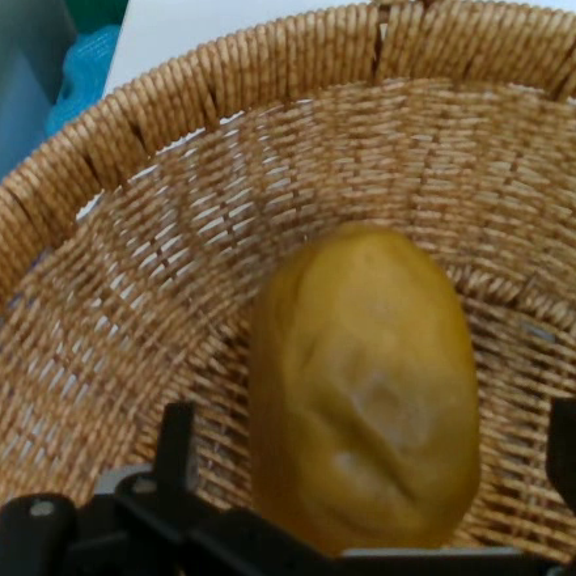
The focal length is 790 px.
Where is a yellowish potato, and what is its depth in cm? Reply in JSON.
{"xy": [368, 378], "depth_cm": 18.1}
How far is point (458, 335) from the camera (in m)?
0.190
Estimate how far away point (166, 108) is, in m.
0.206
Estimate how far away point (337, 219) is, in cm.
24.8
